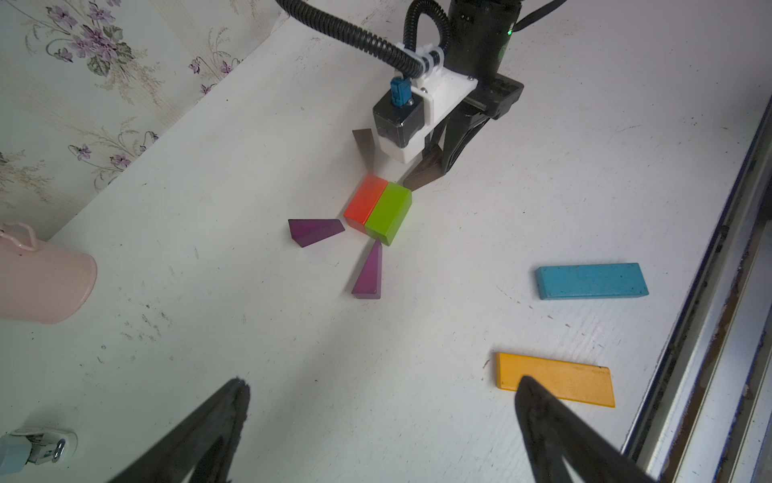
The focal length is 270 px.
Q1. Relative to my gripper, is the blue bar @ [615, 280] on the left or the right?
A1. right

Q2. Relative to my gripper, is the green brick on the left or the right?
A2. right

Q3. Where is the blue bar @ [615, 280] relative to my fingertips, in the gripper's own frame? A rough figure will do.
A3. 224 millimeters to the right; 63 millimeters down; 151 millimeters forward

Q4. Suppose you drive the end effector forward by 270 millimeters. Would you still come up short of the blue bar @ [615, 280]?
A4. nope

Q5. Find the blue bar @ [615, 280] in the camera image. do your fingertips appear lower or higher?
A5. lower

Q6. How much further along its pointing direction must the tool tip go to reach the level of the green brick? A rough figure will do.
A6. 226 millimeters

